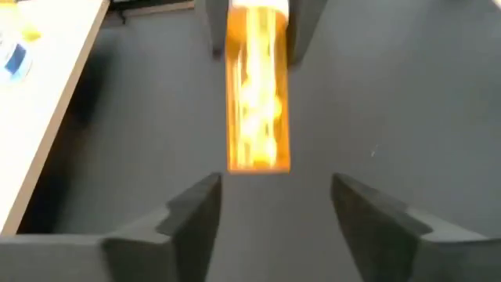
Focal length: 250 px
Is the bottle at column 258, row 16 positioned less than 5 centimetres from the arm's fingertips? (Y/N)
N.
